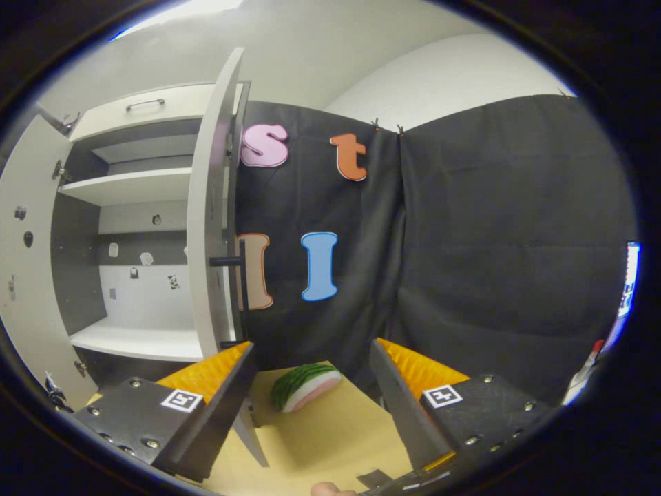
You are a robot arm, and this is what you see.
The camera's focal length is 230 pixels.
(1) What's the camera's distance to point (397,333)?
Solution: I'd say 103.8 cm.
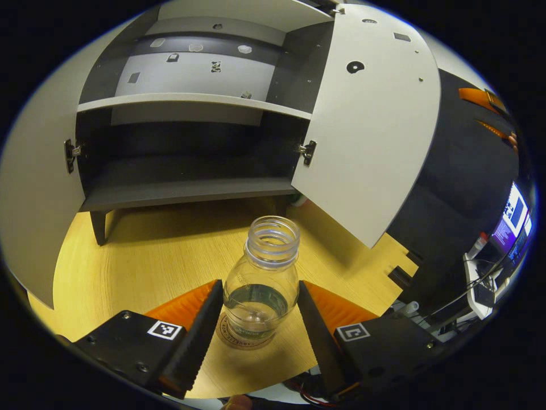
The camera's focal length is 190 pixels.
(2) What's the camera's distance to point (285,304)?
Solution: I'd say 10.9 cm.
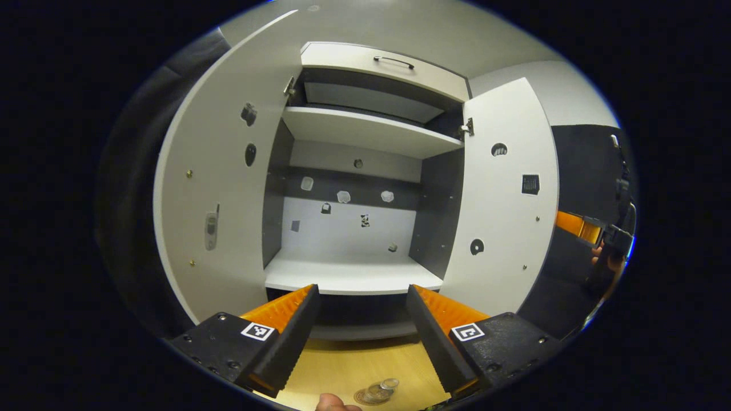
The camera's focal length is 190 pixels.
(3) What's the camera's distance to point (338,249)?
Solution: I'd say 63.0 cm.
